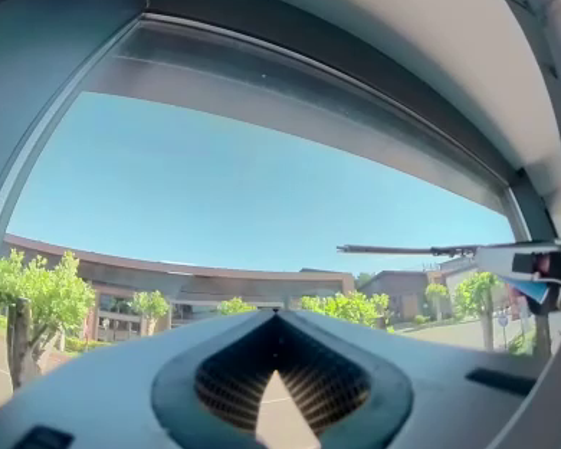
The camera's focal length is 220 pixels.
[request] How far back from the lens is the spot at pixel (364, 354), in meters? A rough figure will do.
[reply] It's about 0.07 meters away.
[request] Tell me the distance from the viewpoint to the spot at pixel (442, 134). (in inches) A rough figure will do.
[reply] Around 21 inches.
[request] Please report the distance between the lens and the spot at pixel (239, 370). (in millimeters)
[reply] Somewhere near 80 millimeters.
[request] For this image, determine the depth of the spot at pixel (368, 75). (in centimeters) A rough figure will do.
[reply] The spot at pixel (368, 75) sits about 40 centimeters away.
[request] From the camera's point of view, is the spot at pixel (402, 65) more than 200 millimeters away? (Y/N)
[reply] Y
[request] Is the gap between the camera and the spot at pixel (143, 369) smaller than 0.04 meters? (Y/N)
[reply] N
